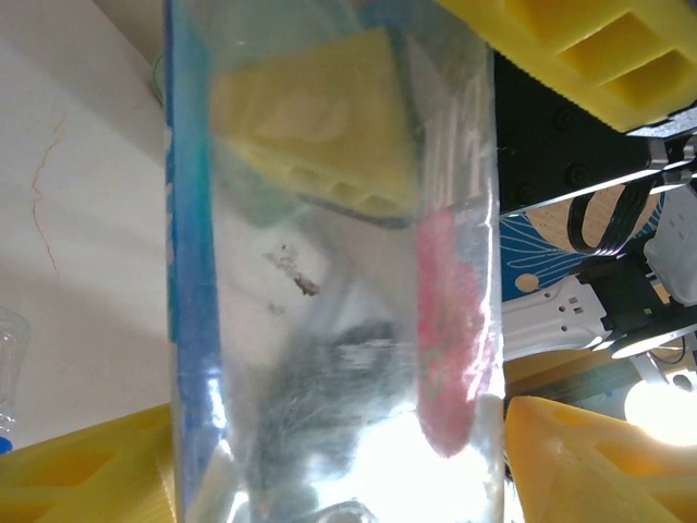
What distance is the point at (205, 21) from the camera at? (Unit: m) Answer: ~0.068 metres
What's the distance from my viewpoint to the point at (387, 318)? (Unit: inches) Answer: ~2.9 inches
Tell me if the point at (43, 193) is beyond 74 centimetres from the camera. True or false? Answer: False
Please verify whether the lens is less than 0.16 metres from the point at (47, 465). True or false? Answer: True
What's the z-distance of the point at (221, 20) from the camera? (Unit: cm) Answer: ~6.9 centimetres
